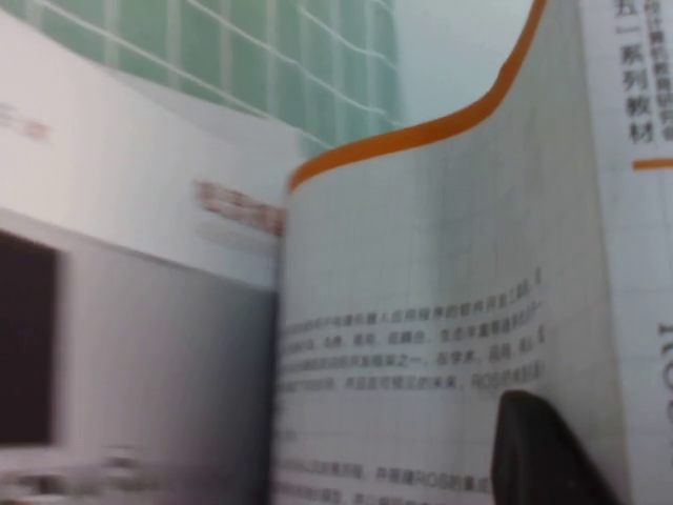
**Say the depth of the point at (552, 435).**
The camera is 0.094 m from the point at (552, 435).

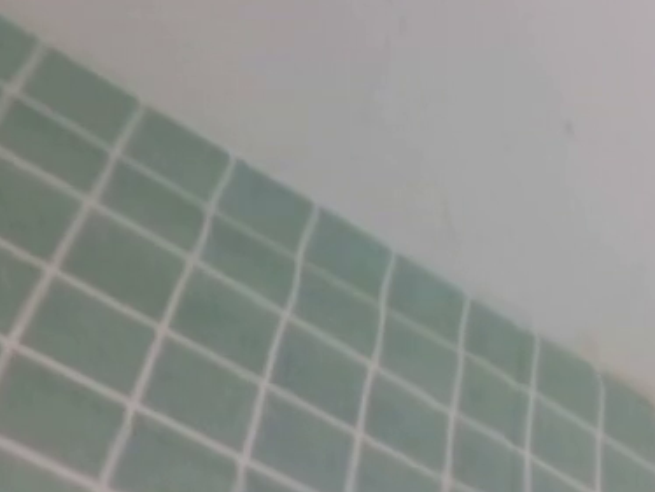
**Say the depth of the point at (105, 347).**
The camera is 0.400 m from the point at (105, 347).

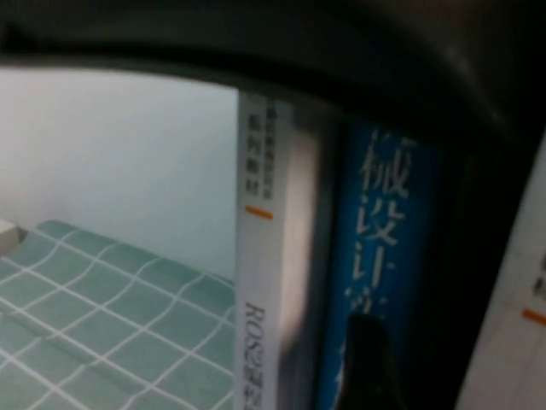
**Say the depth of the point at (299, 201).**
The camera is 0.110 m from the point at (299, 201).

